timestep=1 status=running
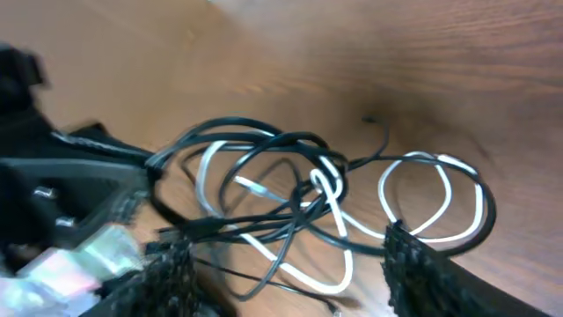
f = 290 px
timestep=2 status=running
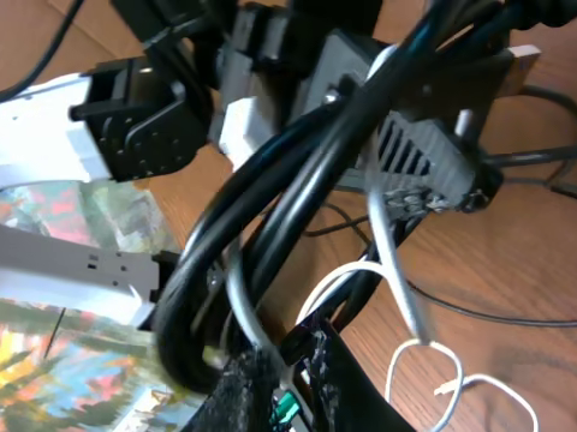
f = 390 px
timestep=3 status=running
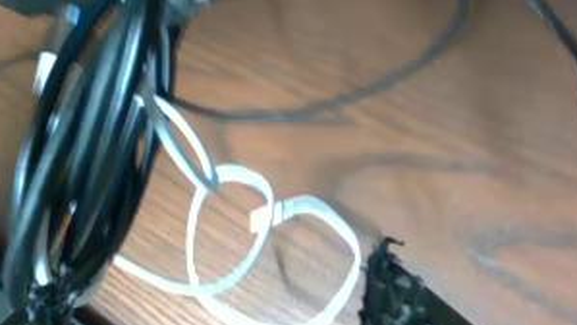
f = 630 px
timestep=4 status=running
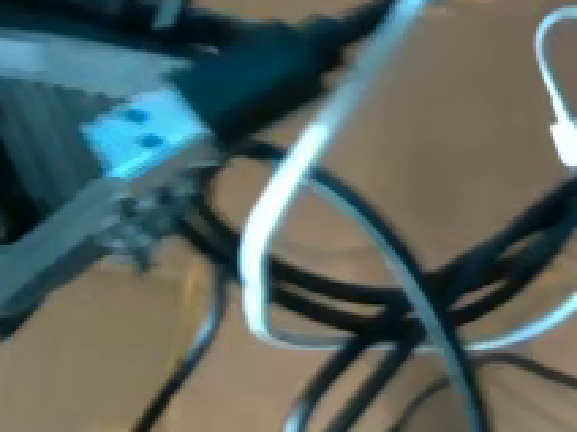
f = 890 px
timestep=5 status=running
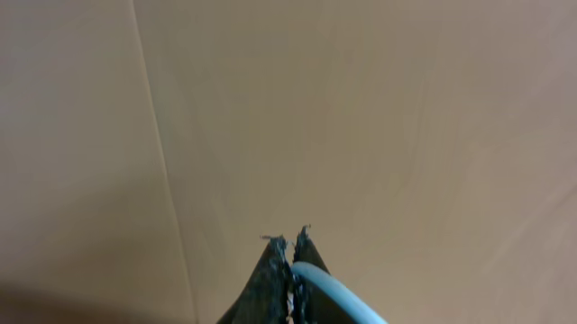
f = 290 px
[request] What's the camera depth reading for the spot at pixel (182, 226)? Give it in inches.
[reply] 10.9 in
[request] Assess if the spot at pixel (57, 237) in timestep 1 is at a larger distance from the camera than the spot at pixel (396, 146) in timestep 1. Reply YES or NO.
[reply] NO
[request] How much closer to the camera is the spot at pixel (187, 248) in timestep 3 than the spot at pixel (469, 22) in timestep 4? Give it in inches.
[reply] 6.7 in
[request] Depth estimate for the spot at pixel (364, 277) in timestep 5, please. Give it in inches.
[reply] 11.7 in
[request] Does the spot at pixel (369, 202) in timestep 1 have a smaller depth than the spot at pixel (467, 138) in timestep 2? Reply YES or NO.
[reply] NO
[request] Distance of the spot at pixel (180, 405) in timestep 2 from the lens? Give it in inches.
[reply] 54.6 in
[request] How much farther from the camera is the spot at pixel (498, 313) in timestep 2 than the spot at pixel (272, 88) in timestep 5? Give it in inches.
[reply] 6.8 in
